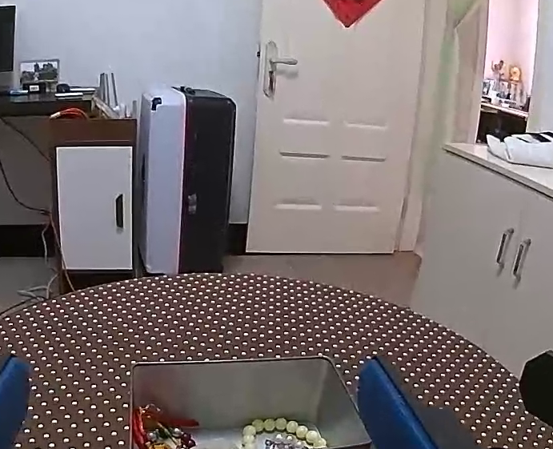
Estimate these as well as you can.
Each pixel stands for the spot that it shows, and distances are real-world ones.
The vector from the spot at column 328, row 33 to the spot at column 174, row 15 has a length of 71.7 cm.
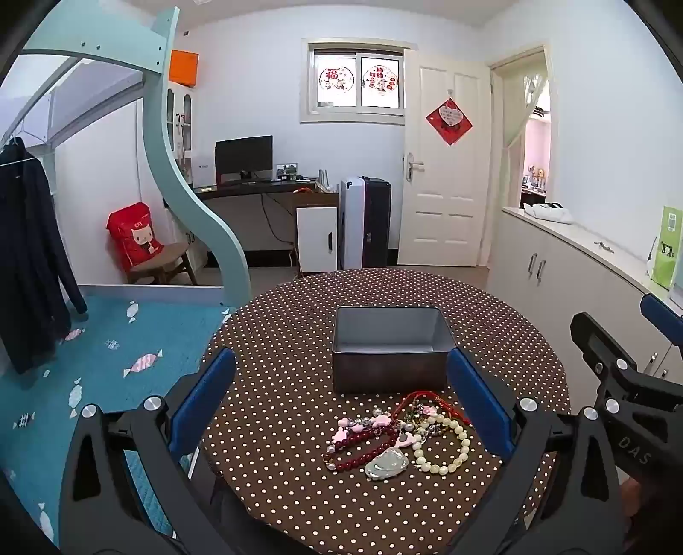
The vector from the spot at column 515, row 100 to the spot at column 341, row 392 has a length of 266.2 cm.
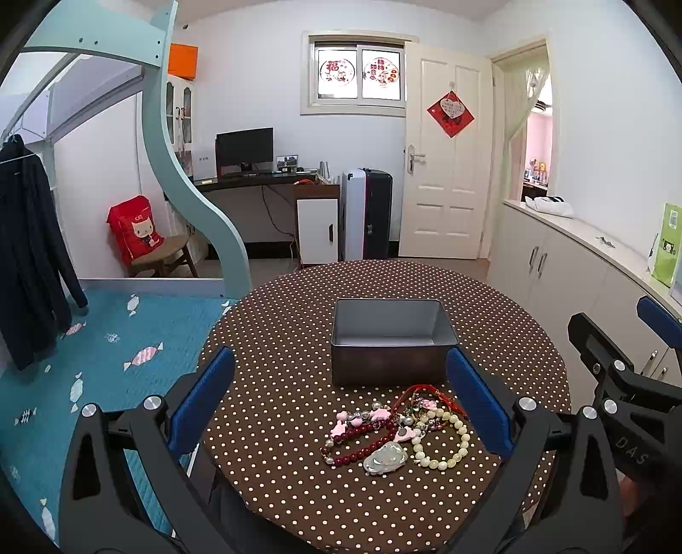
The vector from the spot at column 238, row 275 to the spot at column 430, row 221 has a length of 187.1 cm.
